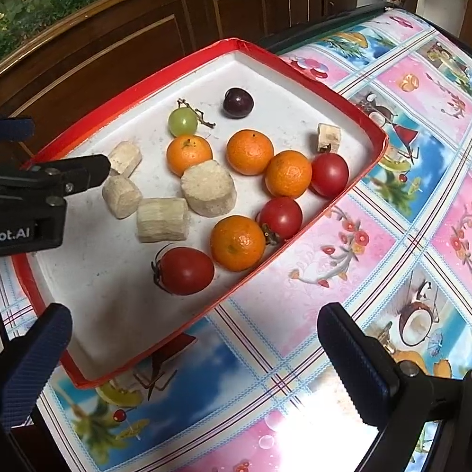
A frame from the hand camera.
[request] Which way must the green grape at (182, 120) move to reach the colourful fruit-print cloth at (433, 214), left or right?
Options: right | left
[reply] right
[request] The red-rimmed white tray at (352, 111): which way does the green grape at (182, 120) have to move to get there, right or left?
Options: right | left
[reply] right
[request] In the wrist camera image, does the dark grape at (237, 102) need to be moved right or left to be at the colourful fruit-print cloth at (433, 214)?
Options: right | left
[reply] right
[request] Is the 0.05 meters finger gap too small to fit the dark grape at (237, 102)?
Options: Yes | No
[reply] No
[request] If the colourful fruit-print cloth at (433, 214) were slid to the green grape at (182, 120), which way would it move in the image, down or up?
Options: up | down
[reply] up
